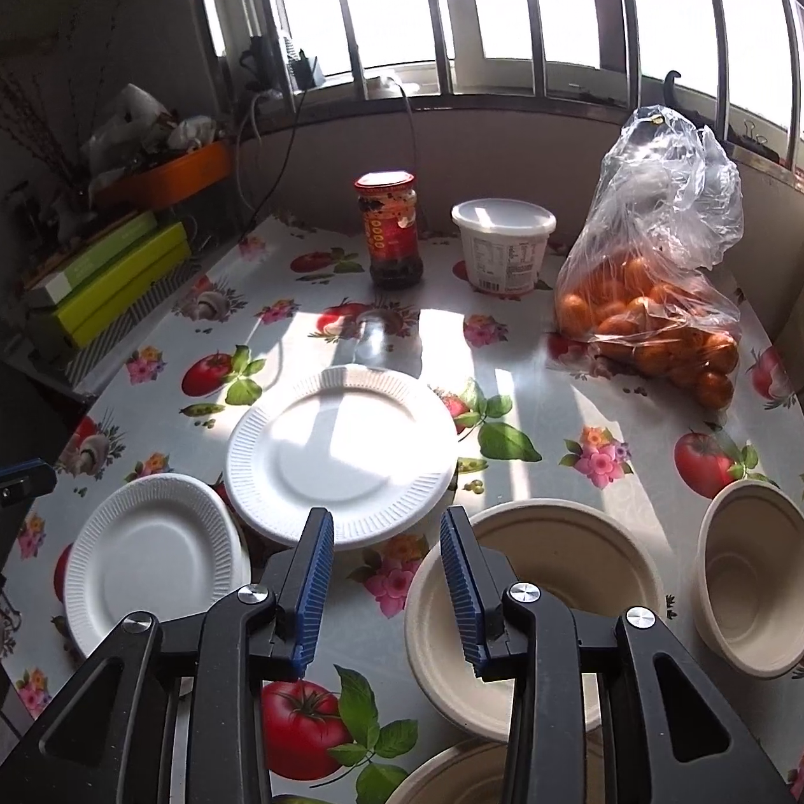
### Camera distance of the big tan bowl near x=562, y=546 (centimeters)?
20 cm

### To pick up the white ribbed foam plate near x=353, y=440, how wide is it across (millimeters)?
173 mm

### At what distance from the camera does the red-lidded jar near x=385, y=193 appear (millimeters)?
366 mm

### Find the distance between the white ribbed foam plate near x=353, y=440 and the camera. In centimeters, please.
31 cm

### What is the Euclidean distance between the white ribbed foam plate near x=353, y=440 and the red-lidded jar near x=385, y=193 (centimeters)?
26 cm

